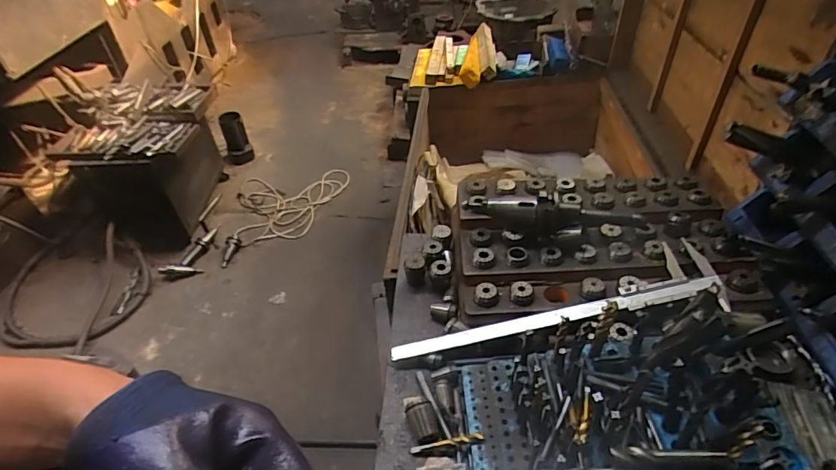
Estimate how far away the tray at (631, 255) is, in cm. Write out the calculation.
Edge pixels: (455, 272), (752, 258)
True size ≈ 40.9 cm
Size in pixels = √((752 − 455)² + (272 − 258)²) = 297 px
Focal length ≈ 480 px
Distance from the camera = focal length × true size ÷ size in pixels = 480 × 40.9 ÷ 297 = 66.1 cm
